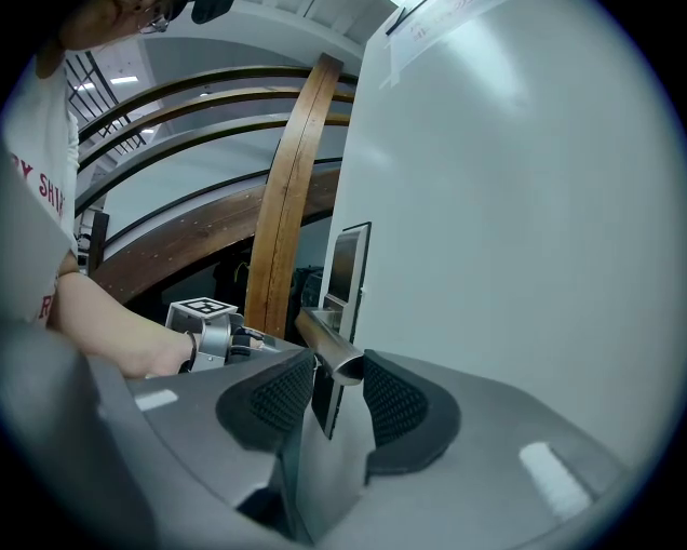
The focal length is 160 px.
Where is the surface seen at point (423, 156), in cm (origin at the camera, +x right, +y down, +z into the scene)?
(8.0, -11.7, 13.0)

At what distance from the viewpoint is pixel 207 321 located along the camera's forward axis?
0.491ft

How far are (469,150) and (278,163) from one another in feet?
2.09

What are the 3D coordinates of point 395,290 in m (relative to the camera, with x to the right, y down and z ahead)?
(0.050, 0.015, 0.152)

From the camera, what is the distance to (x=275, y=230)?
0.55 meters

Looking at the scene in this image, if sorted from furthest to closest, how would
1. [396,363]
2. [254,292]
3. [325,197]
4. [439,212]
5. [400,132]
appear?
[325,197] > [254,292] > [400,132] > [439,212] > [396,363]

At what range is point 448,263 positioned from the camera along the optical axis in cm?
10.7

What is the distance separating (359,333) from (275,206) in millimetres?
537

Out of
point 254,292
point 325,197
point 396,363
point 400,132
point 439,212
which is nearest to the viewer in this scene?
point 396,363

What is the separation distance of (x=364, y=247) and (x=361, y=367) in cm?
13.7

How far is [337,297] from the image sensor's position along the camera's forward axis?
8.72 inches

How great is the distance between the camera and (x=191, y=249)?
20.09 inches

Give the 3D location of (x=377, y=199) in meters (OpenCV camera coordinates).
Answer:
(0.043, -0.095, 0.192)

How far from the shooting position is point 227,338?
153 millimetres

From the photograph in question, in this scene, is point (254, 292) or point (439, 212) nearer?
point (439, 212)

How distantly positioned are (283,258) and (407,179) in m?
0.51

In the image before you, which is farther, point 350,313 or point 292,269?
point 292,269

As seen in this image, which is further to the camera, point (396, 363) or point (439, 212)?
point (439, 212)

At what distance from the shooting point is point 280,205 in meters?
0.55

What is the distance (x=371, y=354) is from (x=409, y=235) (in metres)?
0.11

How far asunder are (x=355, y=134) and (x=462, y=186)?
0.29 metres

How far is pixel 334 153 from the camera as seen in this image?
215.0cm

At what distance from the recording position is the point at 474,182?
0.09m
